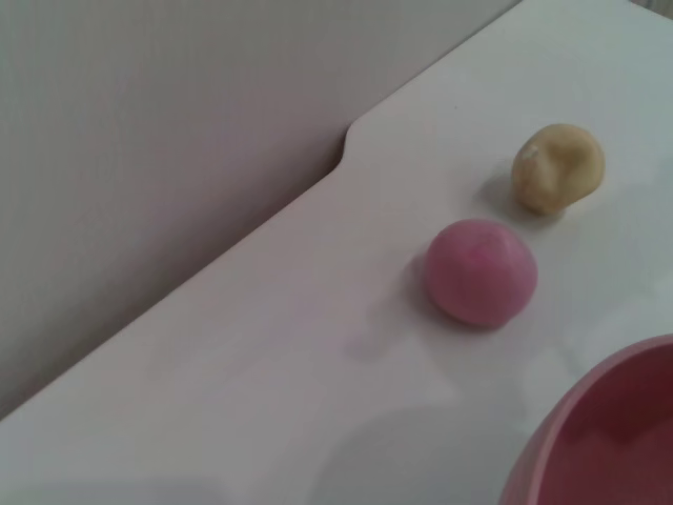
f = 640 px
Operator: Estimate the small solid pink dome at (x=480, y=273)'s real width, not how big it looks in the image. [centimetres] Tell me briefly.
Robot: Probably around 6.3 centimeters.
